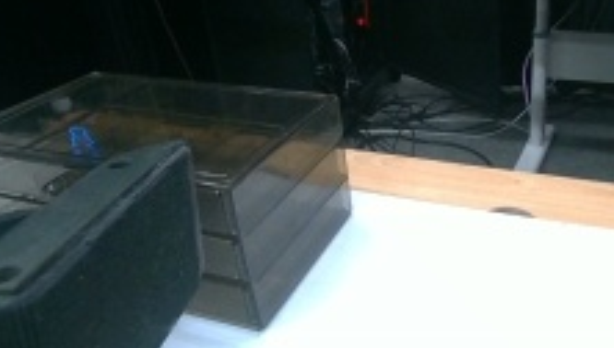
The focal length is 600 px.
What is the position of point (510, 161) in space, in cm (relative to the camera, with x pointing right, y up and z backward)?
(63.4, 3.6, -180.1)

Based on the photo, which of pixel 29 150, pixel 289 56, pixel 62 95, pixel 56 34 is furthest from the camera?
pixel 289 56

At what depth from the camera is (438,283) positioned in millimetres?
399

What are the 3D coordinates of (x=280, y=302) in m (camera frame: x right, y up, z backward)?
(-0.014, -0.081, -0.400)

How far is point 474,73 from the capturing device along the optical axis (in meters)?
1.915

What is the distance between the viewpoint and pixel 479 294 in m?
0.384

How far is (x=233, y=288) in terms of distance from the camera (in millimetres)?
375

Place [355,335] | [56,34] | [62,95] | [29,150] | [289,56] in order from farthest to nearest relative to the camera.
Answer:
[289,56]
[56,34]
[62,95]
[29,150]
[355,335]

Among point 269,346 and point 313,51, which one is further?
point 313,51

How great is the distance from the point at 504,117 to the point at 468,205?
1684 millimetres

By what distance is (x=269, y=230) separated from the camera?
377mm

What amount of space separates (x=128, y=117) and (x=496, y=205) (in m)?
0.312

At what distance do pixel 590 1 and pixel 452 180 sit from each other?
171.9 centimetres

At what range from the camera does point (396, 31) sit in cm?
223.2

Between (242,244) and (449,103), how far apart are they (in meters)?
2.007

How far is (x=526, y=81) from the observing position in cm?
191.0

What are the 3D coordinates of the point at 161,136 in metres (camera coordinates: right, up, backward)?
(-0.113, 0.031, -0.510)

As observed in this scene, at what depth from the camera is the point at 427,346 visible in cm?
35.4

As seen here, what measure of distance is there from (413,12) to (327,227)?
70.60 inches

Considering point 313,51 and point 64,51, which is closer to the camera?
point 64,51

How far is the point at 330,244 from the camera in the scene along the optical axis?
0.455 metres

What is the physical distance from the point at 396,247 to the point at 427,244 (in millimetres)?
22

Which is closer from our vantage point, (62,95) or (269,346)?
(269,346)
